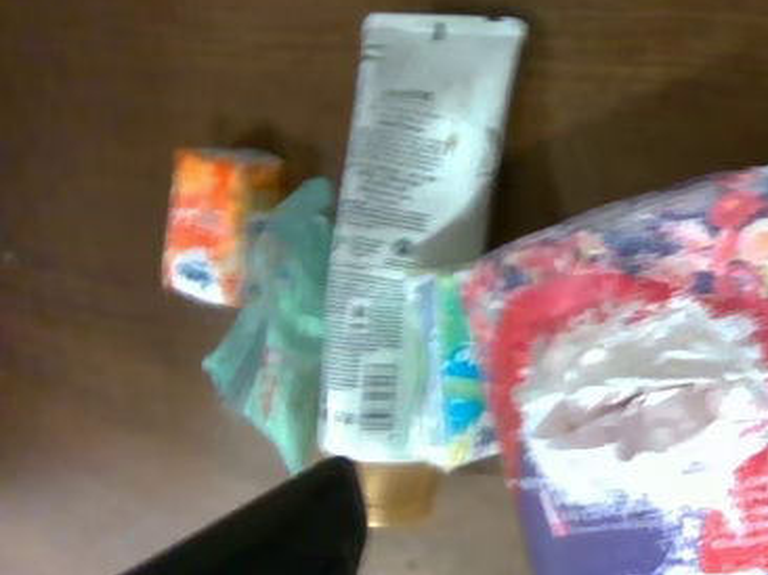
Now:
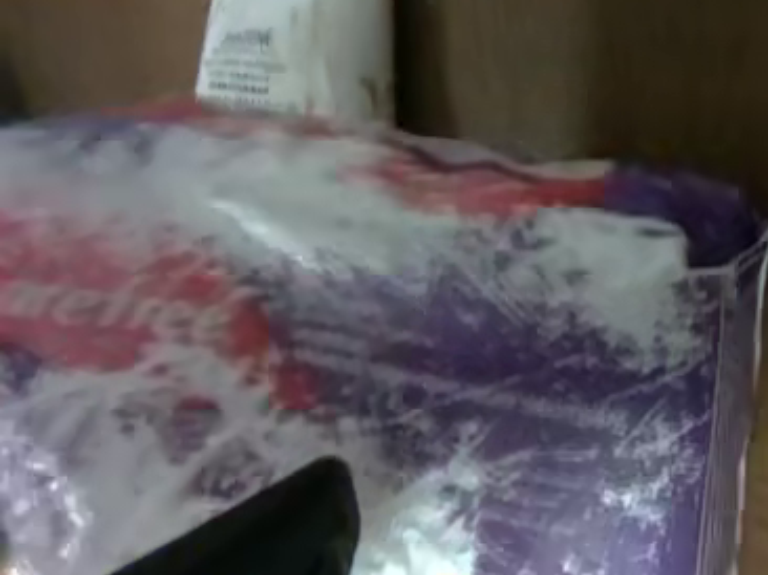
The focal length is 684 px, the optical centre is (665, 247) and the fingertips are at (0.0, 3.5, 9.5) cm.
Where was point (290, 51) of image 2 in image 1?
[447, 107]
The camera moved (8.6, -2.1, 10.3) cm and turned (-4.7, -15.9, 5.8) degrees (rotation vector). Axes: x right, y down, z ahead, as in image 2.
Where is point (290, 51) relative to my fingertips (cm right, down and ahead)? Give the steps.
In image 1: (447, 107)
Lens distortion: small
With the camera's turn undone = (447, 107) rotated by (4.7, 15.9, -5.8) degrees = (626, 69)
Parallax in x = 626 − 290 = 336 px
Pixels from centre = 626 − 665 = -39 px
Depth = (focal length × move right − pixels from centre × move ahead) ÷ parallax = (684 × 8.6 − (-39) × 10.3) ÷ 336 = (5882.4 − (-401.7)) ÷ 336 = 6284.1 ÷ 336 = 18.7 cm
Right of the camera ≈ -10.4 cm
Down from the camera ≈ -5.4 cm
From the fingertips = (right, down, depth) − fingertips = (-10.4, -5.4, 18.7) − (0.0, 3.5, 9.5) = (-10.4, -8.9, 9.2) cm
Between the fingers? no
